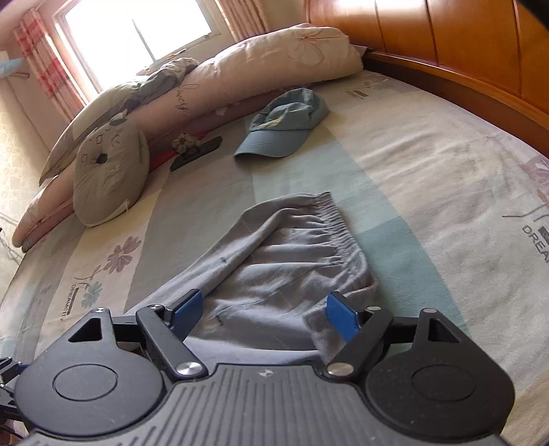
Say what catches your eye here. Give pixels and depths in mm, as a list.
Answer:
- cushion (110, 171): 610 mm
- cap (284, 124): 491 mm
- trousers (274, 274): 275 mm

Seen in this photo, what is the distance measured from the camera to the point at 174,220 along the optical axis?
0.467 meters

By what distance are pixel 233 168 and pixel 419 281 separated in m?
0.413

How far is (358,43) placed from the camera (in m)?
0.723

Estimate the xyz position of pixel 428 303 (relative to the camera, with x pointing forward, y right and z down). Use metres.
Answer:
(0.193, 0.146, 0.060)

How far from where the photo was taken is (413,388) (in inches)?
1.83

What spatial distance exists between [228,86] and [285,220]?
55.8 centimetres

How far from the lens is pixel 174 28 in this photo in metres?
1.696

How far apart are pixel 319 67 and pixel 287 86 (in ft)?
0.394

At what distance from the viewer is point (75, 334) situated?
61mm

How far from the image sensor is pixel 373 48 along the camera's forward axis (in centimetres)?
64.9

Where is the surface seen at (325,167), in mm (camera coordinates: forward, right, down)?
(400, 95, -113)

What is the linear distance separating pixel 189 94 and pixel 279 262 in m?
0.647

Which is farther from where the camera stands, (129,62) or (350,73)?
(129,62)

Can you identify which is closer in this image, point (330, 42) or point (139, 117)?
point (330, 42)

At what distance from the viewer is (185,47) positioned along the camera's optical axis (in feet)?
5.959

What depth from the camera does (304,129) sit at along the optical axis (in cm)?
50.0

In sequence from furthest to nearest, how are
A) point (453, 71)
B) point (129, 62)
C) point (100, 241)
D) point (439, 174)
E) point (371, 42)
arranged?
1. point (129, 62)
2. point (371, 42)
3. point (100, 241)
4. point (453, 71)
5. point (439, 174)
